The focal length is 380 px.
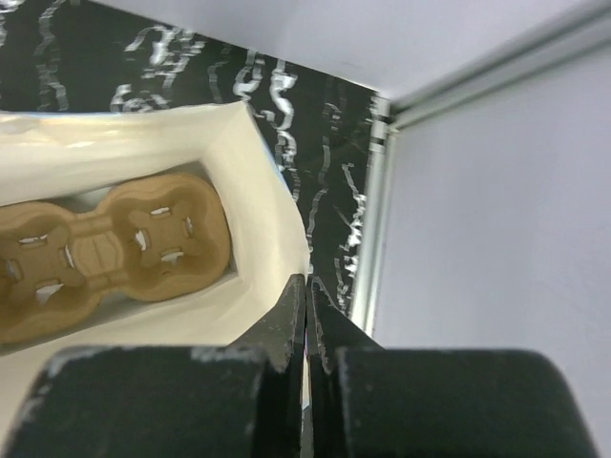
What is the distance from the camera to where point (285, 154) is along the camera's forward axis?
41.6 centimetres

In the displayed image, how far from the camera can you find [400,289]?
1.509 ft

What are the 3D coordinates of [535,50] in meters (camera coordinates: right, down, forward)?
(0.188, -0.153, 0.308)

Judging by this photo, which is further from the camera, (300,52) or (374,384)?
(300,52)

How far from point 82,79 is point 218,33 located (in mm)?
137

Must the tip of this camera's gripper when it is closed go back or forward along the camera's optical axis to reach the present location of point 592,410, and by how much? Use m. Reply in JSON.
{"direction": "forward", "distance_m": 0.104}

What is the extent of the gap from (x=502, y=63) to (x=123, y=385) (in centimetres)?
39.8

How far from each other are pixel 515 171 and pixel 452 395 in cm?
35.3

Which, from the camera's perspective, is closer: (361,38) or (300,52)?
(361,38)

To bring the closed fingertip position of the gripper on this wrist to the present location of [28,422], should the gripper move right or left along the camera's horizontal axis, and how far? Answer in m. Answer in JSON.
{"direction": "left", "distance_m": 0.021}

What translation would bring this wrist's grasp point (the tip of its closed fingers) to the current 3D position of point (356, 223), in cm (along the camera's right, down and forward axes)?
(5.9, -3.1, 30.1)

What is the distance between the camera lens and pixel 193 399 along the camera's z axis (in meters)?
0.031

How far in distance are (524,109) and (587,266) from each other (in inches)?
5.87

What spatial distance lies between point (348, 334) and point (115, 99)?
36.3 cm

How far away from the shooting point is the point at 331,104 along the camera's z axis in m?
0.436

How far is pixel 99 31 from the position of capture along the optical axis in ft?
1.141

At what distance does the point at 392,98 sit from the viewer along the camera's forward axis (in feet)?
1.542

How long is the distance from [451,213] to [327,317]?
0.338m

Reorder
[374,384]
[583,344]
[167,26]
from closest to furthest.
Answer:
[374,384] → [583,344] → [167,26]

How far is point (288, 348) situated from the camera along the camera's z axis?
7.7 cm

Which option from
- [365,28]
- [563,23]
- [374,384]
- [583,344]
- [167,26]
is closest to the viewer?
[374,384]

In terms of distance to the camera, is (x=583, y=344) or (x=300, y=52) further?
(x=300, y=52)

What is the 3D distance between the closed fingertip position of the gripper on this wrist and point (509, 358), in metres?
0.118

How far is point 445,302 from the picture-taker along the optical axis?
1.279 feet

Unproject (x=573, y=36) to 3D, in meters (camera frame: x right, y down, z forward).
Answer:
(0.199, -0.148, 0.279)

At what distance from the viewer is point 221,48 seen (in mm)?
389

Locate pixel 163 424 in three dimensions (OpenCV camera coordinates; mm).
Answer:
(-12, 16, 30)
